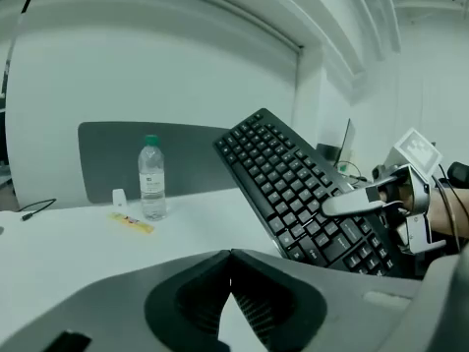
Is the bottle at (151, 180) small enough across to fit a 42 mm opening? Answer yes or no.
No.

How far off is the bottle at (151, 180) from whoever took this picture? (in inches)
13.0 in from the camera.

